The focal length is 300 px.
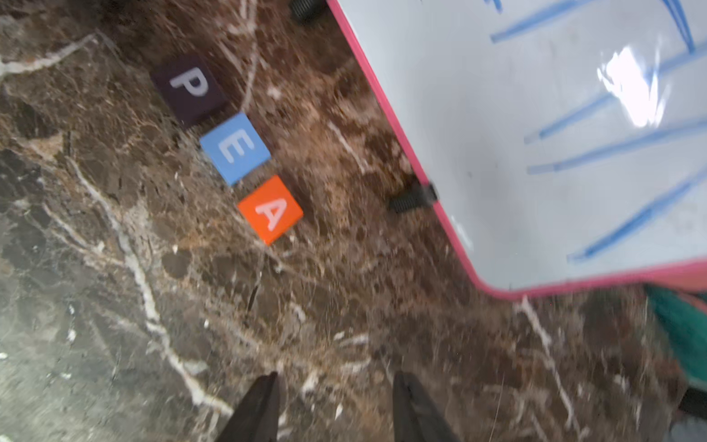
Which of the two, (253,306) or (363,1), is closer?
(363,1)

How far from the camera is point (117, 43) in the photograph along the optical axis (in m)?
0.162

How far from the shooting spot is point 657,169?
0.165m

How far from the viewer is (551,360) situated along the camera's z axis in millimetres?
318

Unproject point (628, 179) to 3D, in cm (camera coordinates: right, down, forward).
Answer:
(14.4, -2.1, 17.1)

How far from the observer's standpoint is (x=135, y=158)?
0.545ft

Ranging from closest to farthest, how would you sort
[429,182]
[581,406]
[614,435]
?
[429,182] < [581,406] < [614,435]

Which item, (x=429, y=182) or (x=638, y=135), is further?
(x=429, y=182)

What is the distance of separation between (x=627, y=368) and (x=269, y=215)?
43.9 cm

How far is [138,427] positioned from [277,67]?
22.3cm

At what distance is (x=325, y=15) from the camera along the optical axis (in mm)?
215

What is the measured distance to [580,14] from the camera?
14.7 centimetres

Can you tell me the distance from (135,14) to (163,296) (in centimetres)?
15.4

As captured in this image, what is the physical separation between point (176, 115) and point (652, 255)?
27.6cm

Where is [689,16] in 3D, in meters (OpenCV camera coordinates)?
(0.139, -0.080, 0.137)

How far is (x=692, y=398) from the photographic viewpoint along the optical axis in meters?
0.428

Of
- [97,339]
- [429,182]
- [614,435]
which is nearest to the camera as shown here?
[97,339]

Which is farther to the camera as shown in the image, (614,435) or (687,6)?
(614,435)

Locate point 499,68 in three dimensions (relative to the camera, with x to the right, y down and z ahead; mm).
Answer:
(77, -76, 167)

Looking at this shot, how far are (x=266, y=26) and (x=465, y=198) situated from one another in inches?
6.68

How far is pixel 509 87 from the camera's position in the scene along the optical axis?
0.170 m

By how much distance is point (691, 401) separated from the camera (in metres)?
0.427

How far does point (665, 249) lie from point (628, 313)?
0.829 ft
